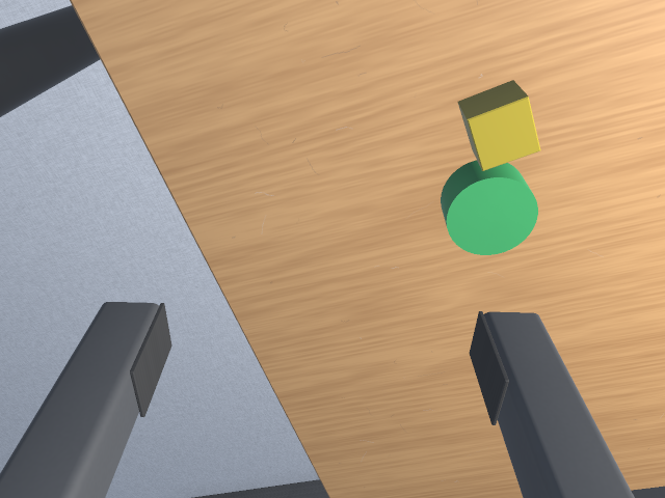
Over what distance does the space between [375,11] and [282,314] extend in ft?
0.695

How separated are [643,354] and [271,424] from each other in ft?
4.834

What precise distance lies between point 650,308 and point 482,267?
0.410 feet

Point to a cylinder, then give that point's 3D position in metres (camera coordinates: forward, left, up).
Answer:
(488, 209), at (0.294, -0.089, 0.023)

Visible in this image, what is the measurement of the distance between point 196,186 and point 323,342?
151 millimetres

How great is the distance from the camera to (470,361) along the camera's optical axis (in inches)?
15.57

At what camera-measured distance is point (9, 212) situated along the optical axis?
129.4cm

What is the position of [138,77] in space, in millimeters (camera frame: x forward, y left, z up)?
(287, 107, 95)

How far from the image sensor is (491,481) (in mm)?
478

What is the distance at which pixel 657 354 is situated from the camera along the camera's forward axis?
1.258 ft

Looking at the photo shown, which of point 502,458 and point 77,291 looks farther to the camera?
point 77,291

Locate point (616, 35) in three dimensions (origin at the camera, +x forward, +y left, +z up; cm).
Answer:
(26.6, -14.6, 10.9)

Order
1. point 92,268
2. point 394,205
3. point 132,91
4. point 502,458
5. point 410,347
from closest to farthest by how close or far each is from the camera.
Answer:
point 132,91 → point 394,205 → point 410,347 → point 502,458 → point 92,268

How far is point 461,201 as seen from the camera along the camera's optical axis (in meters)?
0.292

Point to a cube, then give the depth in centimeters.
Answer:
(500, 125), 26.2 centimeters

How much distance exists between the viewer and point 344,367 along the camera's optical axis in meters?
0.405

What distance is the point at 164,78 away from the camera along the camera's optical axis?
0.287 m

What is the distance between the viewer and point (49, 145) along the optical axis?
3.907 ft

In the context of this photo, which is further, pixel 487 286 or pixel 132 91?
pixel 487 286
